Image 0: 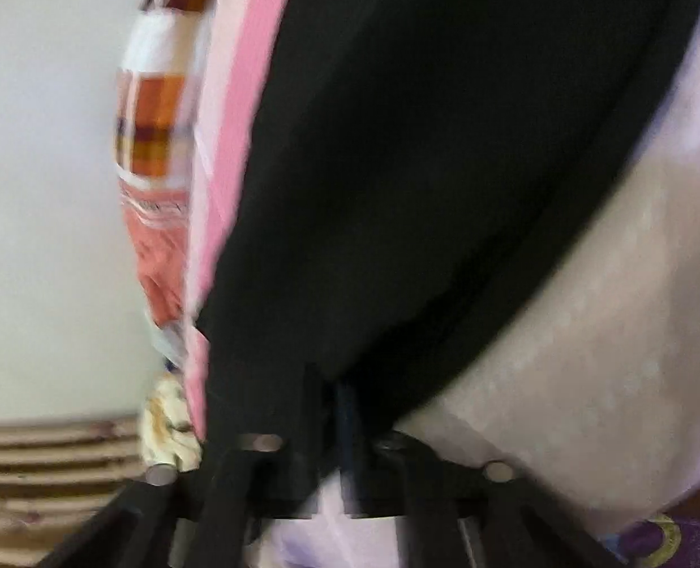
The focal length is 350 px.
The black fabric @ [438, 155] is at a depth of 3 in.
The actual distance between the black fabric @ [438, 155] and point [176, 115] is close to 19 in.
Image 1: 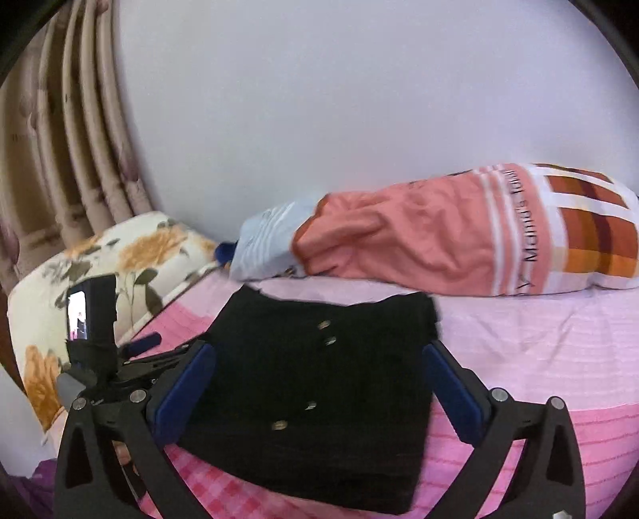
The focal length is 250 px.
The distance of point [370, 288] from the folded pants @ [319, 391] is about 7 in.
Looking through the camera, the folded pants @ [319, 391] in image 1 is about 7 in away.
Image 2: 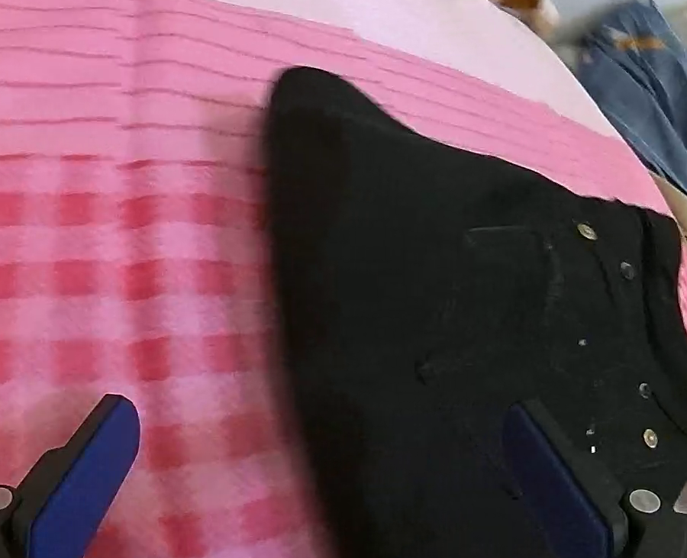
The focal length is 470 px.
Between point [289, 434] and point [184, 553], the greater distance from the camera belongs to point [289, 434].
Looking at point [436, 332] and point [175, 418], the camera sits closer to point [175, 418].
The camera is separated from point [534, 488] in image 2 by 4 in.
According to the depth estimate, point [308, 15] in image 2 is 11 in from the camera.
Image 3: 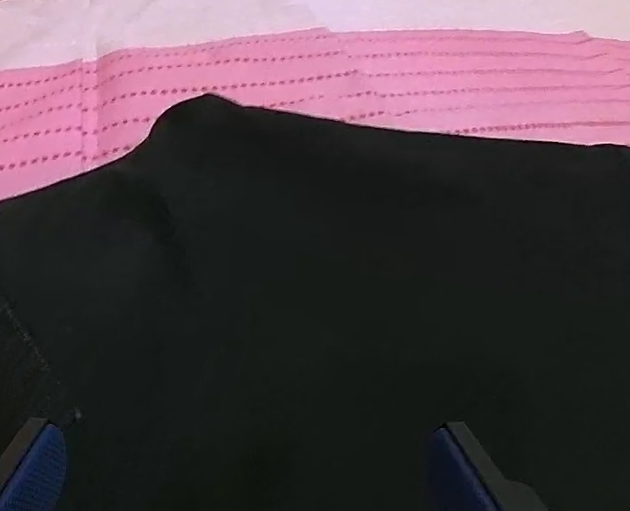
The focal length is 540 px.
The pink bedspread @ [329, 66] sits 12 in from the camera.
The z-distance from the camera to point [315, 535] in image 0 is 8 in.
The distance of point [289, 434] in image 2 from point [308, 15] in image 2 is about 10 in.
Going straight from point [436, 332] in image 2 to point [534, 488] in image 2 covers 3 in.
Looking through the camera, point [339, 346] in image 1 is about 8 in away.
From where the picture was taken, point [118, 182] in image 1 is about 24 in away.
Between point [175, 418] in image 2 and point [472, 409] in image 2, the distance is 4 in.
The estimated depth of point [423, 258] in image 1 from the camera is 11 in.
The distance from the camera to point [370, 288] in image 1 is 13 in.
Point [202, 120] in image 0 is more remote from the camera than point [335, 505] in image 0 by 9 in.
